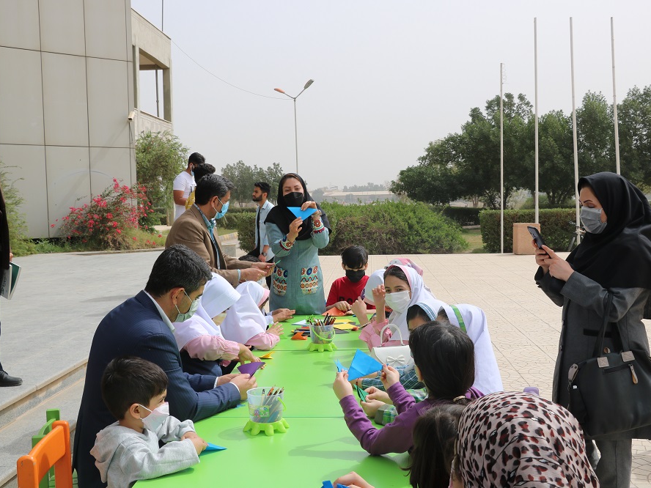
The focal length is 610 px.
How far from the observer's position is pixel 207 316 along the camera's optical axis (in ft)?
10.4

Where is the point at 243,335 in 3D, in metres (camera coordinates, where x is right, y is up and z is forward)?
(-0.48, -0.54, 3.57)

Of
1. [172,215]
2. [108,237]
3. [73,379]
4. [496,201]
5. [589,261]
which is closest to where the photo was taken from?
[589,261]

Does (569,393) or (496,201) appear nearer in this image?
(569,393)

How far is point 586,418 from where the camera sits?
8.18ft

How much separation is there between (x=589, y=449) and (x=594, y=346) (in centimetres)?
52

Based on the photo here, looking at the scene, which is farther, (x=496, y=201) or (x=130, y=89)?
(x=496, y=201)

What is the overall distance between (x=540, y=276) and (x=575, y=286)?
1.12ft

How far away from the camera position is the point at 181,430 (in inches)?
85.5

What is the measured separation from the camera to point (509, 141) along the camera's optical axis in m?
34.8

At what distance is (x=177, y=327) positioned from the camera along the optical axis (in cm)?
295

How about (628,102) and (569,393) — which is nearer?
(569,393)

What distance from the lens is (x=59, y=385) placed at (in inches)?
171

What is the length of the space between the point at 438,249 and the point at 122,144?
33.5ft

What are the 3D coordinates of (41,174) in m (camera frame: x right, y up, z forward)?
(-6.82, 1.68, 14.73)

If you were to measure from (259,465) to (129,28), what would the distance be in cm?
1609

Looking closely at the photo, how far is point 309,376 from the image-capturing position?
10.0 ft

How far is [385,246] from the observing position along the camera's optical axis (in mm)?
19328

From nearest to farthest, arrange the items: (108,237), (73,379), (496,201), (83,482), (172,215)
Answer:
1. (83,482)
2. (73,379)
3. (108,237)
4. (172,215)
5. (496,201)

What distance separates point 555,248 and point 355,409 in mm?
19164

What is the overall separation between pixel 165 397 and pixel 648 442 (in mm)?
3332

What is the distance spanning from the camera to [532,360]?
19.1 ft

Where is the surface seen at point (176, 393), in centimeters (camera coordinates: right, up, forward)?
(-57, -57, 235)
